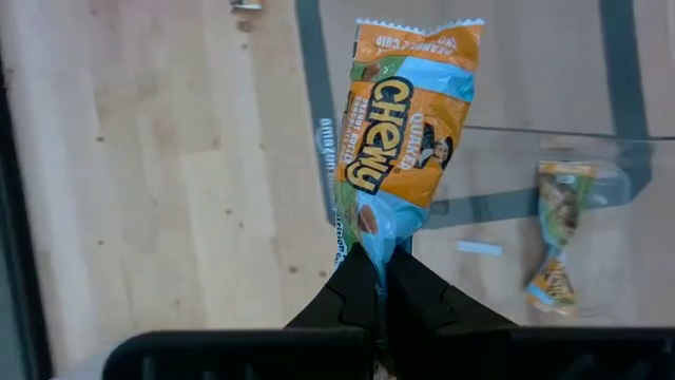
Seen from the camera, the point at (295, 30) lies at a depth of 33.9 cm.
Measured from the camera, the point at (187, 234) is 36.9 cm away.
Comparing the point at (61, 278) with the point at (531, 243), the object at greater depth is the point at (61, 278).
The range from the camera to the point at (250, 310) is 36.3 cm.
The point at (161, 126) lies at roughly 36.6 cm from the camera.
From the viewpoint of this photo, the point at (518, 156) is 31.5 cm away.
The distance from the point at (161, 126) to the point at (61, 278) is 22.0 cm.
